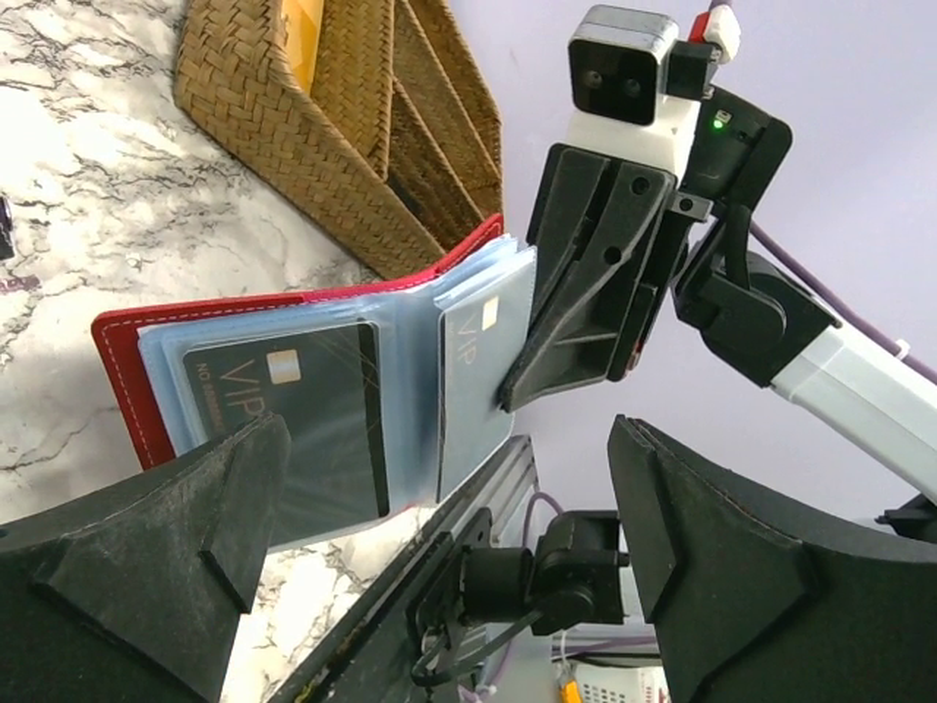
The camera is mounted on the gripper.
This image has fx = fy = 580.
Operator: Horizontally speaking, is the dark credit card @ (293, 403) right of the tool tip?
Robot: No.
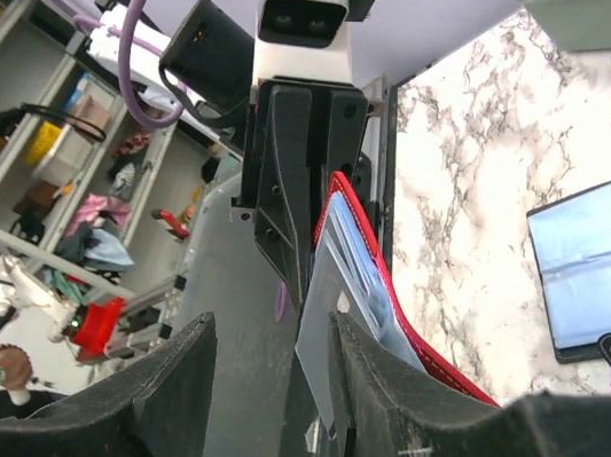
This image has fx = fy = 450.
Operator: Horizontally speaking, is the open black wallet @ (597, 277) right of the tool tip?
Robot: Yes.
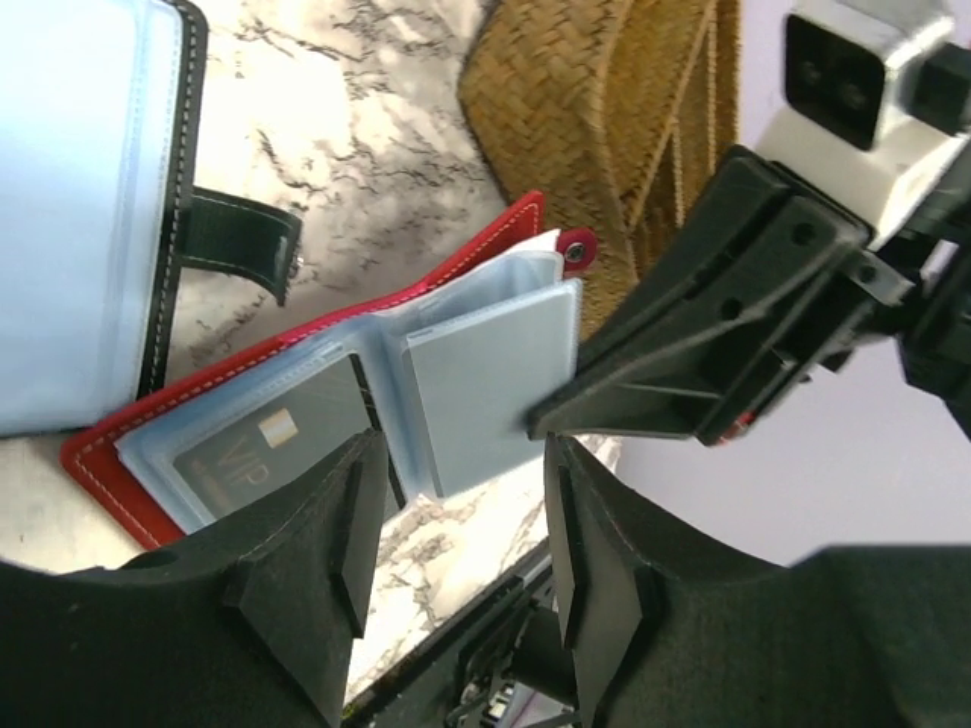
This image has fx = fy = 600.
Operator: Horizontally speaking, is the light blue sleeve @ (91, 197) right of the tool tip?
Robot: No.
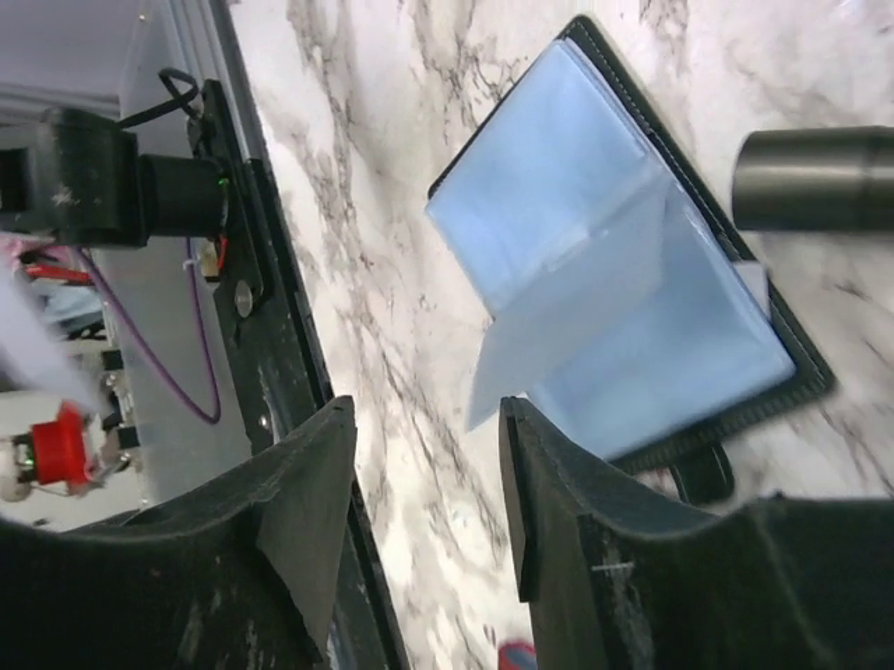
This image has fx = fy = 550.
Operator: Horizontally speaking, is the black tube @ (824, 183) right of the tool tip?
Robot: Yes.
